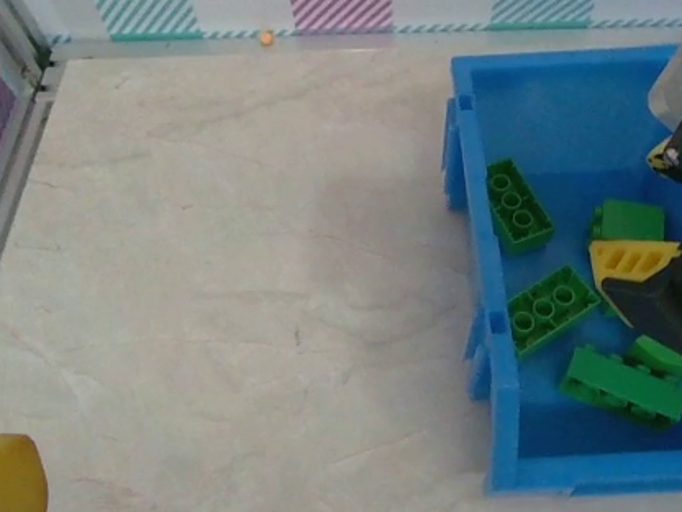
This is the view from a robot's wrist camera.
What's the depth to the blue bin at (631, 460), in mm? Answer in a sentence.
The blue bin at (631, 460) appears at a camera distance of 322 millimetres.
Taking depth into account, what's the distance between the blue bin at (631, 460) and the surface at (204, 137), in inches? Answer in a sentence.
The distance of the blue bin at (631, 460) from the surface at (204, 137) is about 14.7 inches.
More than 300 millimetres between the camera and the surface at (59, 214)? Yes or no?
yes
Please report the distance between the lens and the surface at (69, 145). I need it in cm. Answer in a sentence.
Measured from the camera, the surface at (69, 145) is 51.9 centimetres away.
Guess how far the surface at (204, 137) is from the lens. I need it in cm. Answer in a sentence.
Relative to the camera, the surface at (204, 137) sits at a depth of 51.2 centimetres.
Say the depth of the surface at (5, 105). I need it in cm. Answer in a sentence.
Along the camera's viewing axis, the surface at (5, 105) is 59.5 centimetres out.
